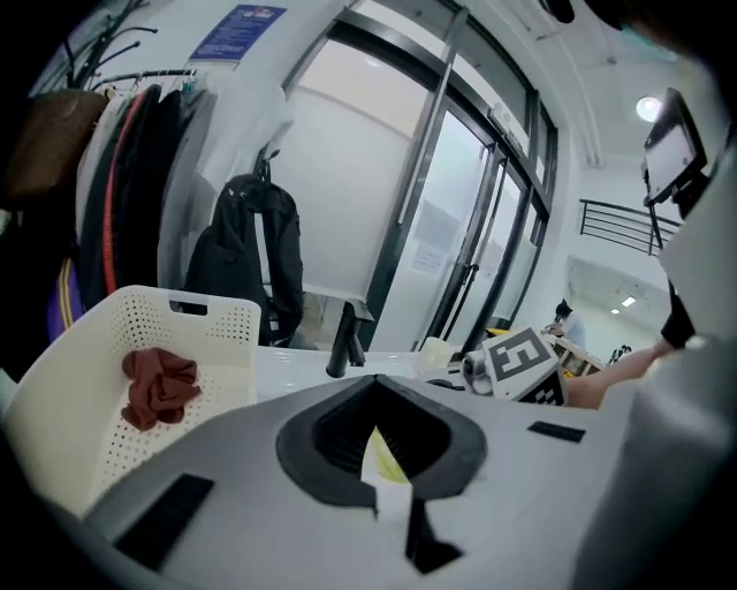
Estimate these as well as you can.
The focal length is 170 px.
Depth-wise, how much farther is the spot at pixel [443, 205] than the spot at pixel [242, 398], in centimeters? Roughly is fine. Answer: 102 centimetres
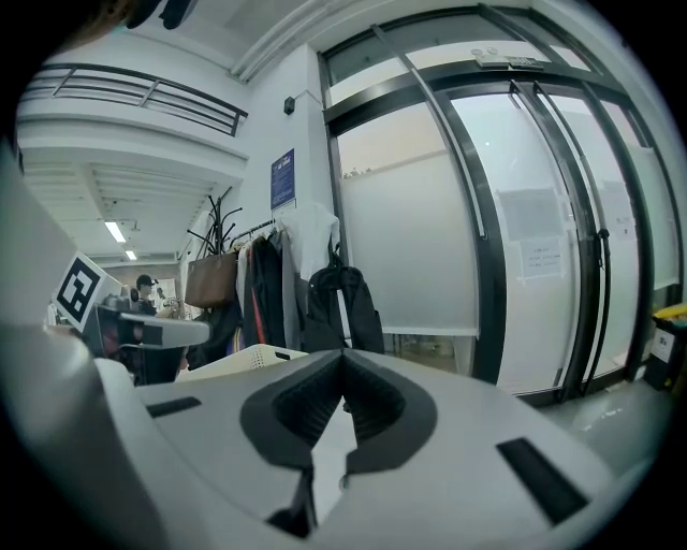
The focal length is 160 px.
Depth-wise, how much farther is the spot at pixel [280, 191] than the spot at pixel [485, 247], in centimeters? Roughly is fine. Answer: 41 centimetres
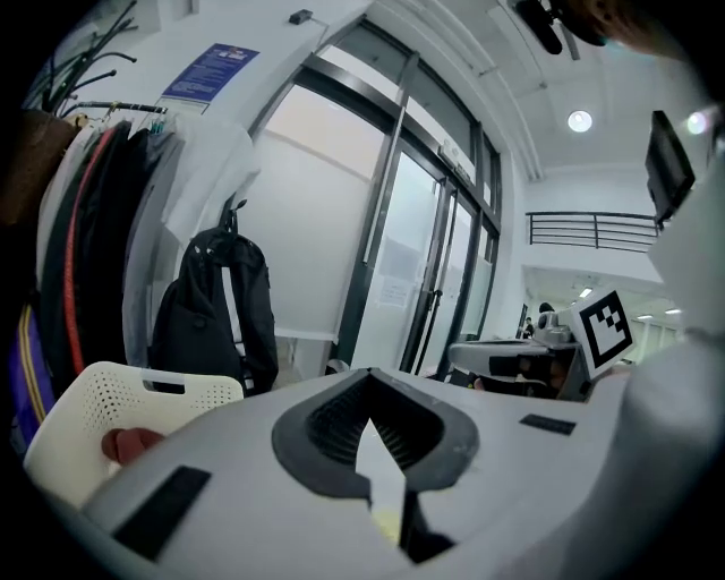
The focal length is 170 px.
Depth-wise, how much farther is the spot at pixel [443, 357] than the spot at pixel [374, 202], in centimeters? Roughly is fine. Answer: 91 centimetres
